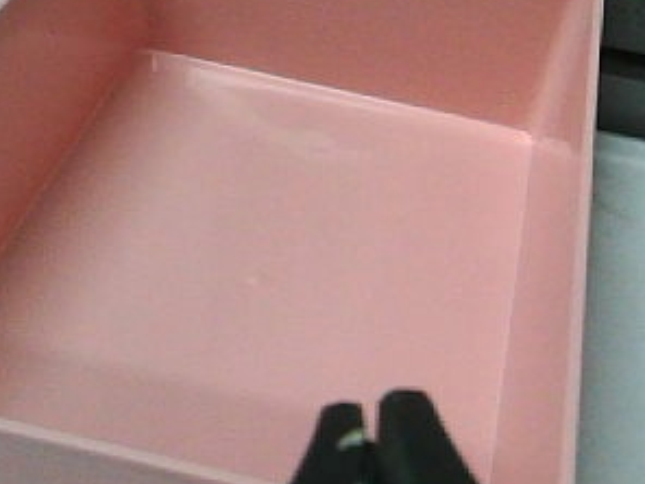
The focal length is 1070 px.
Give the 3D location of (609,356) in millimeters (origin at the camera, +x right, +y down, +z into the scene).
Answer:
(123, 49, 459)

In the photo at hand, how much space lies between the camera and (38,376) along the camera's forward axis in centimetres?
41.7

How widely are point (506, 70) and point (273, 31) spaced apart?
12.2 centimetres

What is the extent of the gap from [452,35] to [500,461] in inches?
9.01

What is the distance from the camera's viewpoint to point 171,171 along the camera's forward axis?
509mm

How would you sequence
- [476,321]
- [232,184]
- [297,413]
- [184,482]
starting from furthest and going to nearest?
[232,184], [476,321], [297,413], [184,482]

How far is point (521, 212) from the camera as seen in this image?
51.6 cm

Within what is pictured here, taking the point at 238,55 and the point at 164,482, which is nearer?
the point at 164,482

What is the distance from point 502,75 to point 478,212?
79 mm

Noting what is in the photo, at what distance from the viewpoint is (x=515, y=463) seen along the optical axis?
1.194 ft

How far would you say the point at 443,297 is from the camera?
1.540 ft

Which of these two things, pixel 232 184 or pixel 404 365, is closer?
pixel 404 365

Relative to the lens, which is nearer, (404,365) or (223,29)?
(404,365)

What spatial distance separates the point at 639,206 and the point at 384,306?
15.7cm

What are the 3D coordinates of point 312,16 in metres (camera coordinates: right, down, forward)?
(-0.005, -0.115, 0.540)

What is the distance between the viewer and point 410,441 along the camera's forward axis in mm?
101

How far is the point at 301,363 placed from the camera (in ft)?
1.425

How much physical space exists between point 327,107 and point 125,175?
0.380 feet

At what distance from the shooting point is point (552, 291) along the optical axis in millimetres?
384

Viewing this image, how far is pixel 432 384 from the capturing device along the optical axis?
1.426 feet

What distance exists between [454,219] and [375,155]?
5.6cm

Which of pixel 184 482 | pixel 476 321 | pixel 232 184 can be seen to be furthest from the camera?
pixel 232 184

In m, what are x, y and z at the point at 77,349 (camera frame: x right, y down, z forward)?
(-0.096, 0.042, 0.428)
